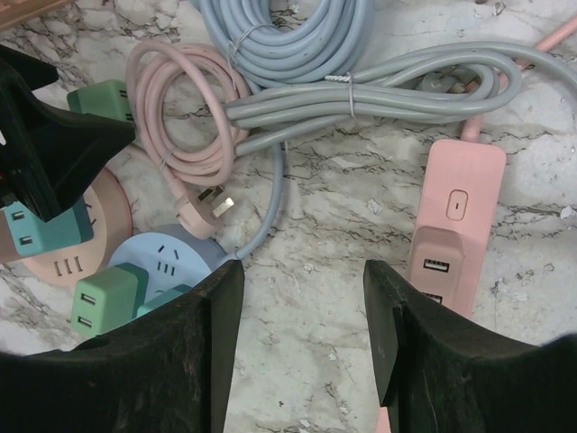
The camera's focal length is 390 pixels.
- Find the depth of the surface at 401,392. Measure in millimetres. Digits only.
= 87
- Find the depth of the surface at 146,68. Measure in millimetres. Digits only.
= 295
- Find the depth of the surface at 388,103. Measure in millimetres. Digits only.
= 213
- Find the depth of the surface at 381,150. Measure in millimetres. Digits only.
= 264
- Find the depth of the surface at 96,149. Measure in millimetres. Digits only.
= 261
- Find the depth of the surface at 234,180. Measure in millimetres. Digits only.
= 307
